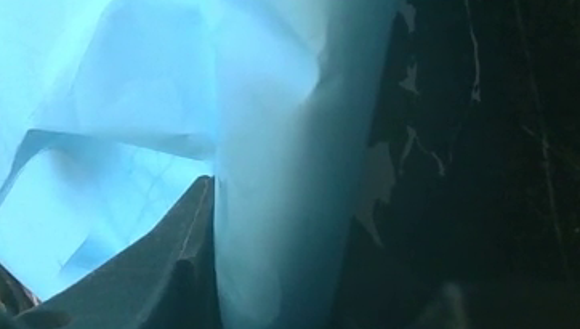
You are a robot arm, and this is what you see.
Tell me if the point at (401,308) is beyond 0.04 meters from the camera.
Yes.
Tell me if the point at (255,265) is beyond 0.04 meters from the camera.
Yes.
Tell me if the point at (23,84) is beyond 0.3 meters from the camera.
No.
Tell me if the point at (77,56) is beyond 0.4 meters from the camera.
No.
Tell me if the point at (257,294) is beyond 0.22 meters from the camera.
No.
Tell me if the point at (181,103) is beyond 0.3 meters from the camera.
No.
